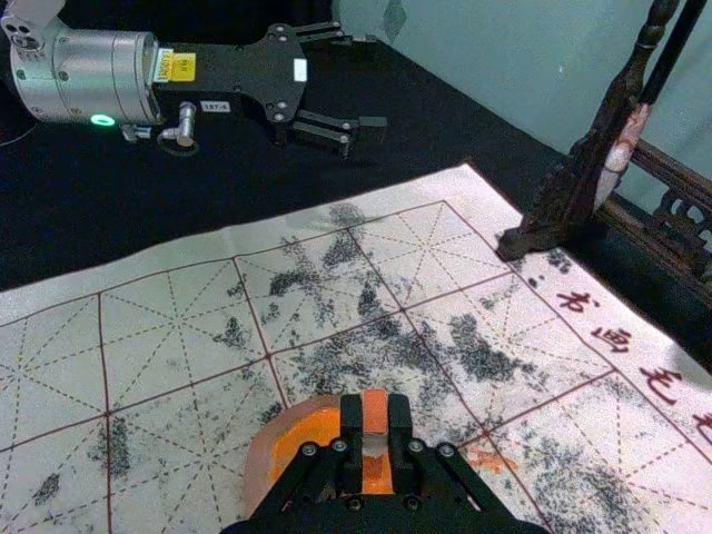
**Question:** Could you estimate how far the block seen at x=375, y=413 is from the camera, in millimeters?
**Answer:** 151 millimeters, roughly.

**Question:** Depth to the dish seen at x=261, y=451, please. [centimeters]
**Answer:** It's roughly 22.8 centimeters from the lens.

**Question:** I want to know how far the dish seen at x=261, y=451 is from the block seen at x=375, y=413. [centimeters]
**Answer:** ~10.5 centimeters

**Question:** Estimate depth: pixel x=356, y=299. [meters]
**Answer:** Pixel x=356, y=299 sits about 0.318 meters away.

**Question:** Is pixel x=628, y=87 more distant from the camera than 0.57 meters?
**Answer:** No.

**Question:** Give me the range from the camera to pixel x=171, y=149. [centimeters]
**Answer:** Estimated at 30.1 centimeters.

